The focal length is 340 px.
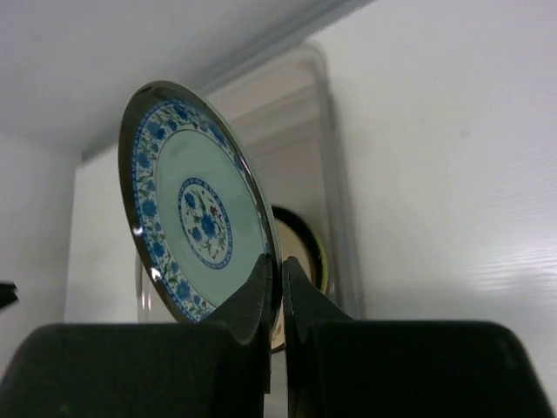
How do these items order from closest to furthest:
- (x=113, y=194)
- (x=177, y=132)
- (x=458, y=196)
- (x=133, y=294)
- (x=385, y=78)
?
(x=177, y=132), (x=458, y=196), (x=385, y=78), (x=133, y=294), (x=113, y=194)

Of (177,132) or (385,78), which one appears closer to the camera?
(177,132)

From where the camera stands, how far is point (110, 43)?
56.1 cm

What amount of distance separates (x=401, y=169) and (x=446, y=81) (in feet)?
0.35

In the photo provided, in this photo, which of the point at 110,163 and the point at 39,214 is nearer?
the point at 110,163

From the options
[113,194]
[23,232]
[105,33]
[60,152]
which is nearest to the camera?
[105,33]

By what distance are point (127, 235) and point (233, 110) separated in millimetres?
333

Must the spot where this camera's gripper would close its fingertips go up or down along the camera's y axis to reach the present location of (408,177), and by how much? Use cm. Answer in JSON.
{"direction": "up", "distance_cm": 6.1}

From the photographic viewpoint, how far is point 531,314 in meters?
0.29

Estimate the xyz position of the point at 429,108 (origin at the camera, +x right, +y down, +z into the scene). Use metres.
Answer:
(0.161, -0.117, 0.378)

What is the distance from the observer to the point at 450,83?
1.215 feet

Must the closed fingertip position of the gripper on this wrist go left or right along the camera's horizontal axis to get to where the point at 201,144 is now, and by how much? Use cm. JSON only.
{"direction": "left", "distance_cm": 4.1}

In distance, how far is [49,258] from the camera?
840mm

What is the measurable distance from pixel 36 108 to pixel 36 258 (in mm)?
356

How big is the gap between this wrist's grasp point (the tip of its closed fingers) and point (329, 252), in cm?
27.2

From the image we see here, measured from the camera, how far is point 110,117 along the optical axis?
0.75 metres

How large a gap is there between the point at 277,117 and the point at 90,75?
1.280 feet

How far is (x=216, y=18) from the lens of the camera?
1.726 feet

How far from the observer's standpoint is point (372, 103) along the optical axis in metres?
0.42

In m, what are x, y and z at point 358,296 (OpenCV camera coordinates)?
(0.082, 0.093, 0.382)

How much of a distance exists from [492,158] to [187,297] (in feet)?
1.01

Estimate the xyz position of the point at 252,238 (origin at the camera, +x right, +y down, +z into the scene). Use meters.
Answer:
(-0.016, 0.012, 0.170)

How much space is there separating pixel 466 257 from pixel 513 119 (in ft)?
0.46

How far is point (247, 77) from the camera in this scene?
0.55m

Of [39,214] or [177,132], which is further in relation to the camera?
[39,214]

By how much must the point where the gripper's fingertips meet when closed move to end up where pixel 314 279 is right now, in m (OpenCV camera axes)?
(0.036, 0.051, 0.229)

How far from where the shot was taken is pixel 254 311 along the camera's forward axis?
0.09m
